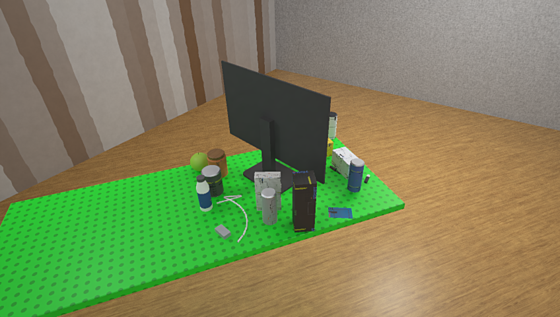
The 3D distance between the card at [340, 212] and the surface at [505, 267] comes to 61.3 in.
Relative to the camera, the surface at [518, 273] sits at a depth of 78.8 in.
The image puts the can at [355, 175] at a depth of 48.0 in.
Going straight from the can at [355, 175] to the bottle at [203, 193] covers 22.3 in.
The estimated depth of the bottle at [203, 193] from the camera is 45.4 in.
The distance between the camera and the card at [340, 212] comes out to 46.4 in.
